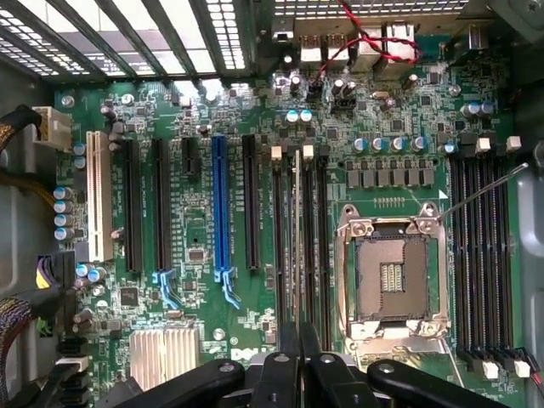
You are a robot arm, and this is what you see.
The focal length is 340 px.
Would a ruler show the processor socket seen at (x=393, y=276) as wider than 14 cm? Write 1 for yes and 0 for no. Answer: 0
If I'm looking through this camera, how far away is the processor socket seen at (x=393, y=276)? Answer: about 23.4 cm
